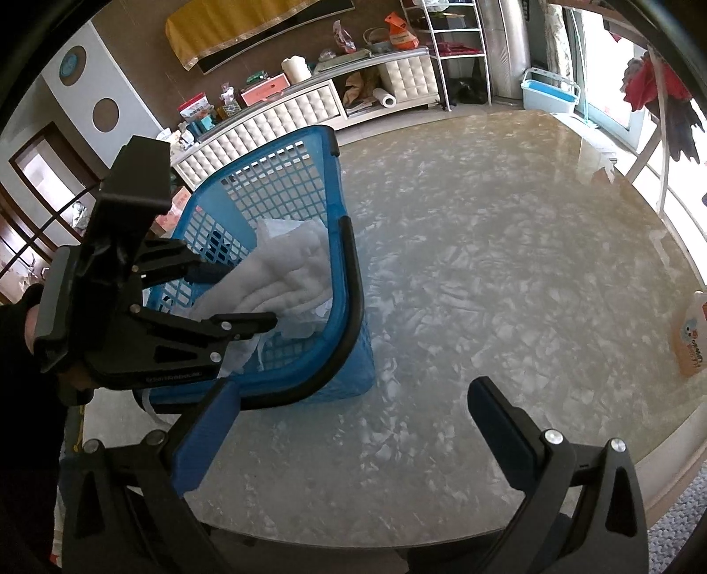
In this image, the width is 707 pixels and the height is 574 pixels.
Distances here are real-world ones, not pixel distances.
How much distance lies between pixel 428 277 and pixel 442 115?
4.724ft

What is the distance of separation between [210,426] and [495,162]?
430 mm

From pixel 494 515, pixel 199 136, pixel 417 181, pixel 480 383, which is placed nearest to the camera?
pixel 480 383

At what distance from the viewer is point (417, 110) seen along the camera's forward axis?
4.164 feet

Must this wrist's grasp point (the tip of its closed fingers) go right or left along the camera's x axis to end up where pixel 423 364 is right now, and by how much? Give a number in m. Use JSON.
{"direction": "right", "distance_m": 0.058}

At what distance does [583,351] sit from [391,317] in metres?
0.188

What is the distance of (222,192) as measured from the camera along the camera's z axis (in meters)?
0.266

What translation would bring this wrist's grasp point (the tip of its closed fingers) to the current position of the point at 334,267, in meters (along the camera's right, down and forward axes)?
(-0.011, -0.053, 0.001)

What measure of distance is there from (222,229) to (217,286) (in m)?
0.128

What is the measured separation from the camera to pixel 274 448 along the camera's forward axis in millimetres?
222

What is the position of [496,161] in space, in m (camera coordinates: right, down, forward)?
(0.208, -0.207, 0.317)

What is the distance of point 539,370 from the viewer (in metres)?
0.183

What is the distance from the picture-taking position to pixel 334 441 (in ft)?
0.689

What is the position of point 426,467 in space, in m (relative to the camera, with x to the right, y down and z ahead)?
(0.057, 0.129, 0.178)

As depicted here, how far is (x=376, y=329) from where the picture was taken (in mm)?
250

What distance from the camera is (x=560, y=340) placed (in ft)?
0.613

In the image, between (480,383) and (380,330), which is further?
(380,330)

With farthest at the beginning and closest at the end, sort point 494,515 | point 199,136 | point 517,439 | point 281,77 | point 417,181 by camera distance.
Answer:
point 199,136 → point 281,77 → point 417,181 → point 494,515 → point 517,439

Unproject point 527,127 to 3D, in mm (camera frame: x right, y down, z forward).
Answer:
(319, -322, 342)

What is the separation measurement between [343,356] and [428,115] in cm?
158.7

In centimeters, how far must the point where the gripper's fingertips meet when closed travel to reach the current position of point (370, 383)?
8.8

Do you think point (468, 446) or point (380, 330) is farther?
point (380, 330)

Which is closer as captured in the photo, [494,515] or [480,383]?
[480,383]

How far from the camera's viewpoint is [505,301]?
22.2 cm

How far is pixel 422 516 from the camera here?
6.20 inches

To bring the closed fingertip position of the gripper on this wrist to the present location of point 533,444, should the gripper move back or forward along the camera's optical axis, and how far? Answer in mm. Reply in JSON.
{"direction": "back", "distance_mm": 71}

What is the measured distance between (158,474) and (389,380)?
0.644 feet
